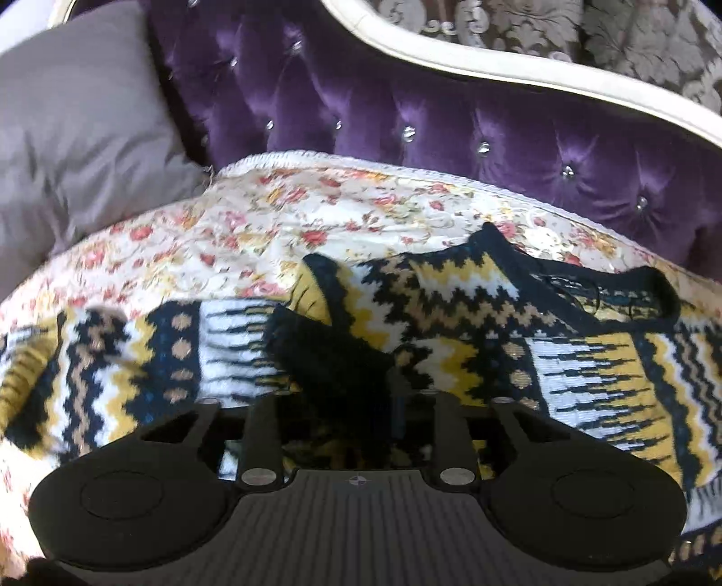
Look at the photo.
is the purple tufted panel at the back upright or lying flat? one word Upright
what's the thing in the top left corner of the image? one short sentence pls It's a grey pillow.
Pixel (621, 442) — depth? Pixel (621, 442) sits about 4.6 inches away.
Compute the depth of pixel (321, 137) in camera coordinates. It's roughly 15.3 inches from the lens.
What is the depth value of pixel (169, 519)? That's 1.7 inches.
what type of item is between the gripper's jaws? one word Sweater
The sweater near (451, 307) nearer to the lens than pixel (210, 162)? Yes.
